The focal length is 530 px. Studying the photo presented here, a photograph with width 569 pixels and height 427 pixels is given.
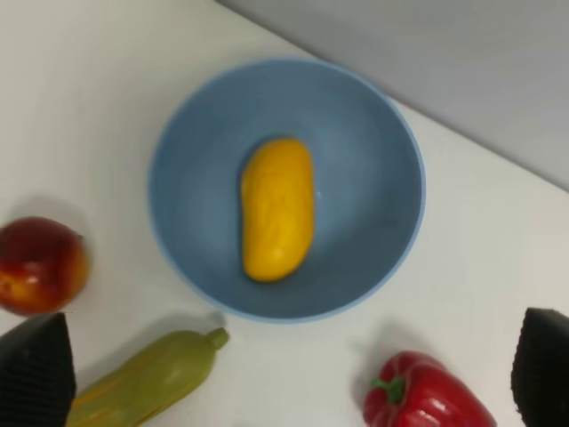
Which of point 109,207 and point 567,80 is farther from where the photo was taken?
point 109,207

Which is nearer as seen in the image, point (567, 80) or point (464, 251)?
point (567, 80)

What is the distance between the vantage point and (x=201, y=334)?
427mm

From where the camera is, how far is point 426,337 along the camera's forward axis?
1.379 feet

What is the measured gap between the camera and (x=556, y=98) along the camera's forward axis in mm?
357

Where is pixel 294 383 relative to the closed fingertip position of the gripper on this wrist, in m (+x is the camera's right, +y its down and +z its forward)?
(0.005, 0.098, 0.297)

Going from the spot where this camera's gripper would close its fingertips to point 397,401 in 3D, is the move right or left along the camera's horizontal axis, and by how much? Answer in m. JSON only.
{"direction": "right", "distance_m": 0.073}

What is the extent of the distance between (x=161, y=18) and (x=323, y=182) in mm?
219

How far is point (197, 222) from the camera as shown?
16.69 inches

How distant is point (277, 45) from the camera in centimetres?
48.5

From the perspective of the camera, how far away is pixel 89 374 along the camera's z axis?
0.425m

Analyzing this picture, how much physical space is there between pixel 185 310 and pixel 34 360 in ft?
1.105

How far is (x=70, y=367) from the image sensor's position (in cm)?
11.9

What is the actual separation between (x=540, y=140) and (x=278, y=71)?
0.208m

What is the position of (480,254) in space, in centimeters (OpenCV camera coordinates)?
(16.2, 3.1, 44.1)

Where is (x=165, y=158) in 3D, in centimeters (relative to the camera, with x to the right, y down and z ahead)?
(-8.5, -4.2, 39.0)

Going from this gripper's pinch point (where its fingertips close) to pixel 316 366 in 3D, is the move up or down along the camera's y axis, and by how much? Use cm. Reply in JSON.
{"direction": "down", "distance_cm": 8.5}

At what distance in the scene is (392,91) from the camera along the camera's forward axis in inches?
18.44

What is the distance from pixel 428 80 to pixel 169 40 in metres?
0.235

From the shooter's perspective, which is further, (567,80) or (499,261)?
(499,261)

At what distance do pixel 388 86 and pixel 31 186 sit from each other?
0.319m

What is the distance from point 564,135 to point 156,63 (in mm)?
342

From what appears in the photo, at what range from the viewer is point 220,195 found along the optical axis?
17.41 inches

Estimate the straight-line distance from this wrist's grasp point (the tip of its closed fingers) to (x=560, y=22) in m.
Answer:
0.265

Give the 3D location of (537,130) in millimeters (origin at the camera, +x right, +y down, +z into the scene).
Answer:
(192, -65, 407)
